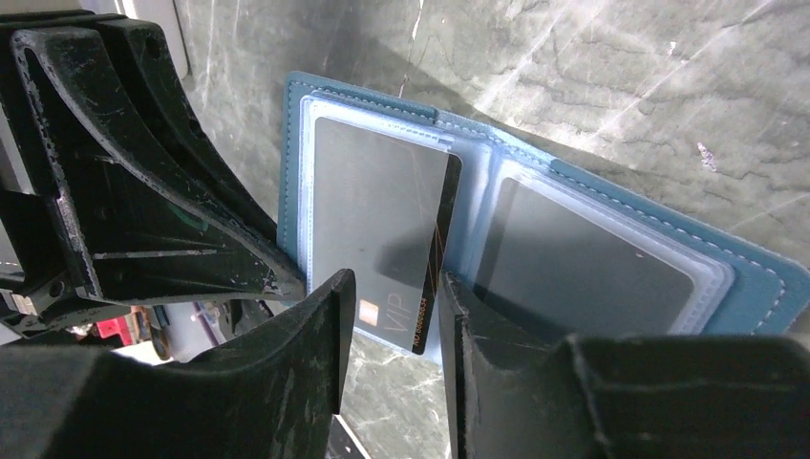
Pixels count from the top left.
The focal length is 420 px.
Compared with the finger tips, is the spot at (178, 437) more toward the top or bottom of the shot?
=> bottom
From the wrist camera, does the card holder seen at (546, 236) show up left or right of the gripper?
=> right
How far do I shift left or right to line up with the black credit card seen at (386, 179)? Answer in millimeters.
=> left 3
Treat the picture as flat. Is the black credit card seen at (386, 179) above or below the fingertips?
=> above
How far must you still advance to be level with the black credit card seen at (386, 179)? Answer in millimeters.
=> 19
